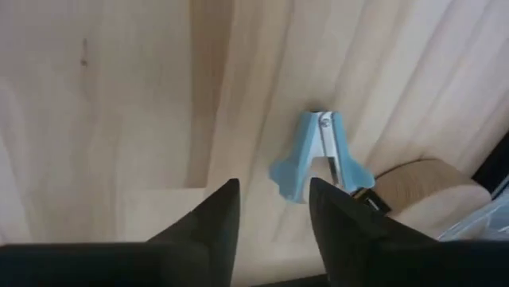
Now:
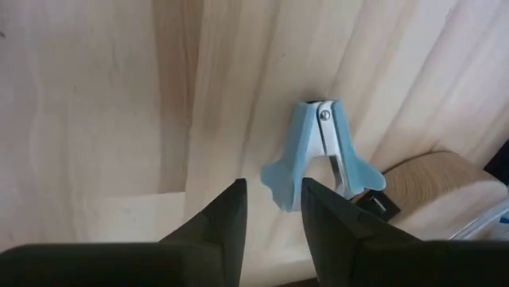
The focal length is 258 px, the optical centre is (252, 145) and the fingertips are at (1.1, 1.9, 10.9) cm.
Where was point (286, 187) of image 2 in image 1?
[291, 182]
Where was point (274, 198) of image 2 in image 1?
[280, 191]
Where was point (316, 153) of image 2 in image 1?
[317, 154]
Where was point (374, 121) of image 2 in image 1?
[368, 129]
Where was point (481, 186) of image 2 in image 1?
[464, 190]
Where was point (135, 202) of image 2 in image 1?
[164, 195]
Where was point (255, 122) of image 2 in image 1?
[267, 126]
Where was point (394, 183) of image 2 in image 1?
[386, 186]
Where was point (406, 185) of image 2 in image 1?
[396, 188]
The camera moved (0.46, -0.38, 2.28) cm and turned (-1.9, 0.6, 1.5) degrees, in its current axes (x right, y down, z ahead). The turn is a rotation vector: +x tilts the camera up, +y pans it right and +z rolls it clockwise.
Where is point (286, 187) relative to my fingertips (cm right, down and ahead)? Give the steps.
Same point in image 1: (291, 182)
Lens distortion: small
With the camera's turn undone = (291, 182) rotated by (1.9, -0.6, -1.5) degrees = (289, 172)
Disparity in y = 172 - 187 = -15 px
Pixels from centre = 172 - 145 = 27 px
Depth = (focal length * move down - pixels from centre * move ahead) / disparity = (258 * (-0.38) - 27 * 2.28) / (-15) = (-98.04 - 61.56) / (-15) = -159.6 / (-15) = 10.6 cm
Right of the camera = (x - centre x) * depth / focal length = (286 - 252) * 10.6 / 258 = 1.4 cm
Down from the camera = (y - centre y) * depth / focal length = (187 - 145) * 10.6 / 258 = 1.7 cm
Offset = (right, down, depth) - fingertips = (1.4, 1.7, 10.6) - (1.1, 1.9, 10.9) = (0.3, -0.2, -0.3) cm
If I closed now, would that point be between the fingertips? yes
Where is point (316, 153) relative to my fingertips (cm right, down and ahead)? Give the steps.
Same point in image 1: (317, 154)
Lens distortion: small
With the camera's turn undone = (317, 154) rotated by (1.9, -0.6, -1.5) degrees = (314, 144)
Disparity in y = 144 - 153 = -9 px, too small to triangulate
Estimated depth ≈ 11.6 cm
Right of the camera = (x - centre x) * depth / focal length = (316 - 252) * 11.6 / 258 = 2.9 cm
Down from the camera = (y - centre y) * depth / focal length = (153 - 145) * 11.6 / 258 = 0.4 cm
Offset = (right, down, depth) - fingertips = (2.9, 0.4, 11.6) - (1.1, 1.9, 10.9) = (1.8, -1.5, 0.7) cm
If I closed now, would that point be between the fingertips? maybe
